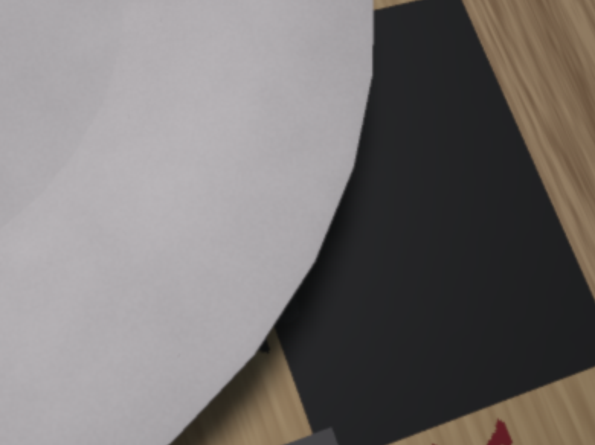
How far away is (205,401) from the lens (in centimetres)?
12.1

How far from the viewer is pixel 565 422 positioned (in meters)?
0.157

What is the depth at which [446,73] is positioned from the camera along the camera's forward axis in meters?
0.177

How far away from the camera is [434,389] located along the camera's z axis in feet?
0.494

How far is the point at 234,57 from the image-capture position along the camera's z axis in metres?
0.150

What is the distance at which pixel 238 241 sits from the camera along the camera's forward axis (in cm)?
13.4

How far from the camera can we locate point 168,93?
0.481 ft

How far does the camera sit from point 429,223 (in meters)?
0.163
